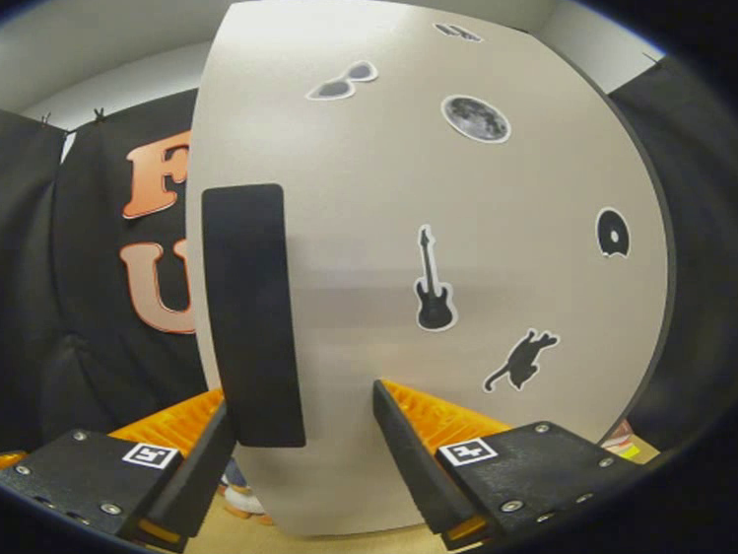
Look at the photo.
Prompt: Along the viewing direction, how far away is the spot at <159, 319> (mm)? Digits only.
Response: 620

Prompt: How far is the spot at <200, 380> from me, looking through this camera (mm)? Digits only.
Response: 677

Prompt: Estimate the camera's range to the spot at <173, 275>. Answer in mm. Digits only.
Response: 634

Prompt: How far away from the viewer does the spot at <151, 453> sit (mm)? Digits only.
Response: 54

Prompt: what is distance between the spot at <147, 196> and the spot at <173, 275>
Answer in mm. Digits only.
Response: 255

